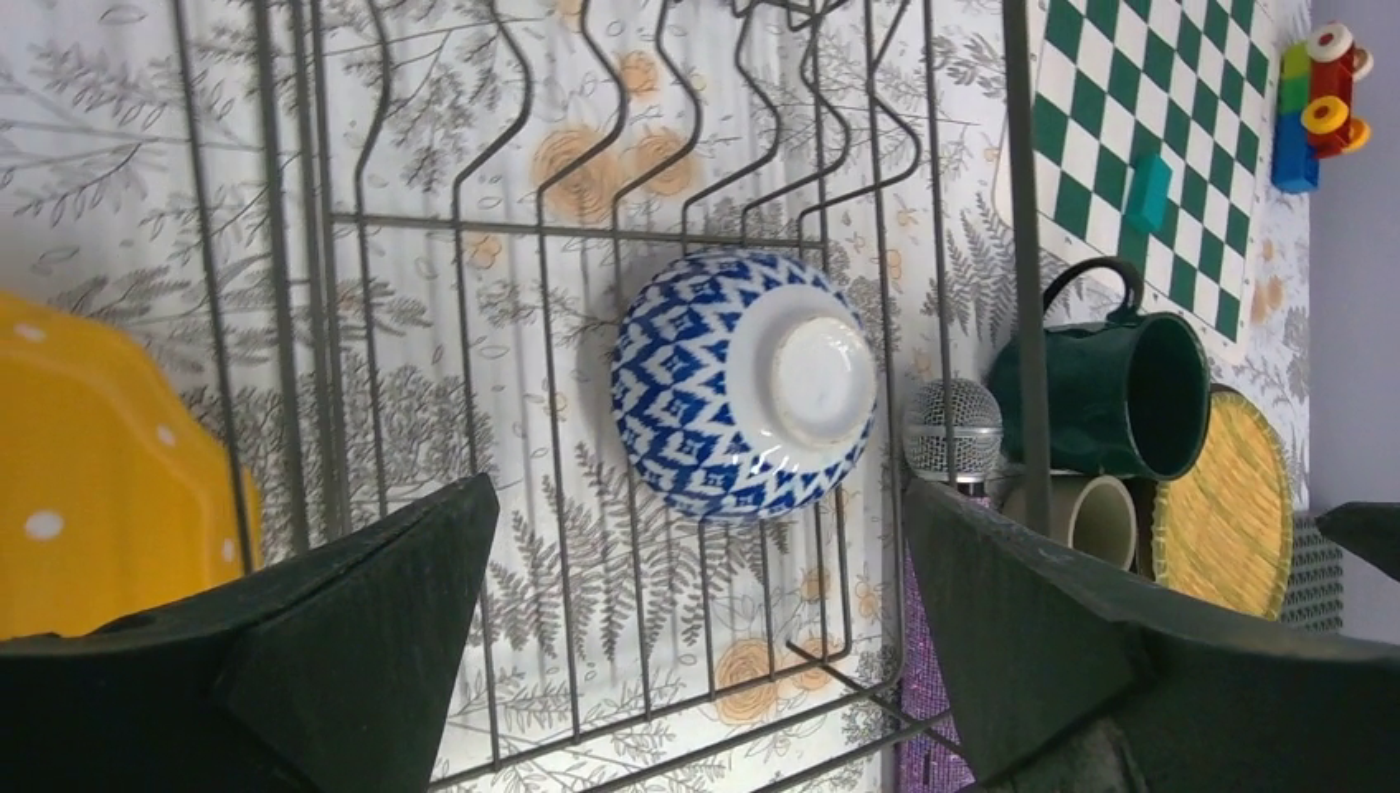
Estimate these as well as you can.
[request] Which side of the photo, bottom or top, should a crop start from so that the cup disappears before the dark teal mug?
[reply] Bottom
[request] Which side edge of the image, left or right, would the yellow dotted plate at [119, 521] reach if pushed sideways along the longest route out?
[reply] Right
